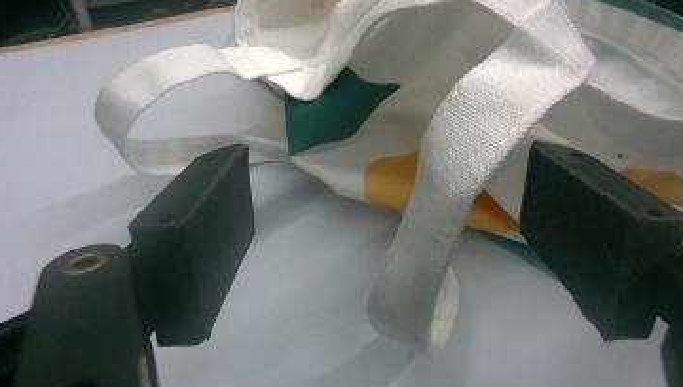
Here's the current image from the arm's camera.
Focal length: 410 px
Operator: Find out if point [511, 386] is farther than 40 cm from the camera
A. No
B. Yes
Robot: A
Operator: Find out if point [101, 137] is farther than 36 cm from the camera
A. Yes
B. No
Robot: B
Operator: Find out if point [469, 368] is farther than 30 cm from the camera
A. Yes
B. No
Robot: B
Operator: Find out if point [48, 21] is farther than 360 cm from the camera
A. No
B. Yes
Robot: A
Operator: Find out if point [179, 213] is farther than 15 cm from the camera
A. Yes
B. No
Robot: B
